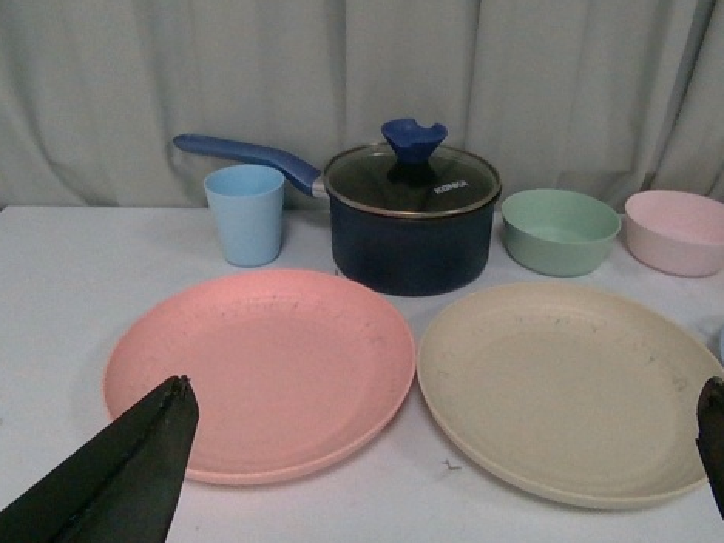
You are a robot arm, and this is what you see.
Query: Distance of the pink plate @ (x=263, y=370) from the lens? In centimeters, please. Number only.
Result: 48.4
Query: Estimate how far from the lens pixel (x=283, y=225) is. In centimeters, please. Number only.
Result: 68.6
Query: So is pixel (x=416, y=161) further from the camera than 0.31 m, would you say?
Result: Yes.
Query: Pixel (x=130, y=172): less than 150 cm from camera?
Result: Yes.
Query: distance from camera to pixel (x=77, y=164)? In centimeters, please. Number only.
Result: 67.7
